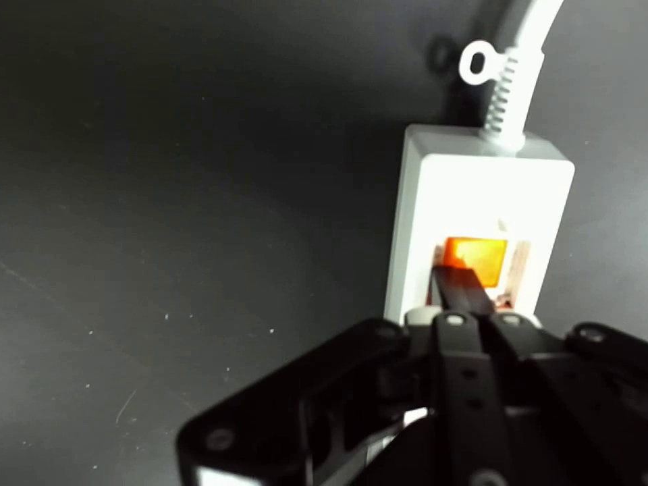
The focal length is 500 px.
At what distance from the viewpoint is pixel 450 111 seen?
0.179 m

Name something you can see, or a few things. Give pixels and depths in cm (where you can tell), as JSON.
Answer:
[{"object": "small white eyelet", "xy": [489, 65], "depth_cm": 16.4}, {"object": "white power strip", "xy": [492, 196], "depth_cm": 15.7}, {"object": "square orange switch", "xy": [482, 260], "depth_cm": 16.6}, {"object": "white cable", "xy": [538, 20]}]

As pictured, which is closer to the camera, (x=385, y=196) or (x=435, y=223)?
(x=435, y=223)

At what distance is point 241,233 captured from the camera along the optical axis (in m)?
0.205

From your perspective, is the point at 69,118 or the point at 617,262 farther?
the point at 617,262

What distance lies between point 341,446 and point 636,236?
166mm

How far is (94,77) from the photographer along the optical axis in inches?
6.99

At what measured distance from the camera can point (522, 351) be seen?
109 mm

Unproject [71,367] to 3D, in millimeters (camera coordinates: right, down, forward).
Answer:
(-116, 58, 239)

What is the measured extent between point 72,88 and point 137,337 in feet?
0.357

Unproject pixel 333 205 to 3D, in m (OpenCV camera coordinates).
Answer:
(0.004, -0.015, 0.198)

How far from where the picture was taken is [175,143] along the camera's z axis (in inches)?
7.38

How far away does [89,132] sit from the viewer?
0.612 feet

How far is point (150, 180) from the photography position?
0.639ft

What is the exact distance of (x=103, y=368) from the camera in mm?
240

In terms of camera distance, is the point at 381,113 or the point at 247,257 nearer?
the point at 381,113

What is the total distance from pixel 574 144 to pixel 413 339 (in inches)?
4.41

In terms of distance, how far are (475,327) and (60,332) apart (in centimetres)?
18.9
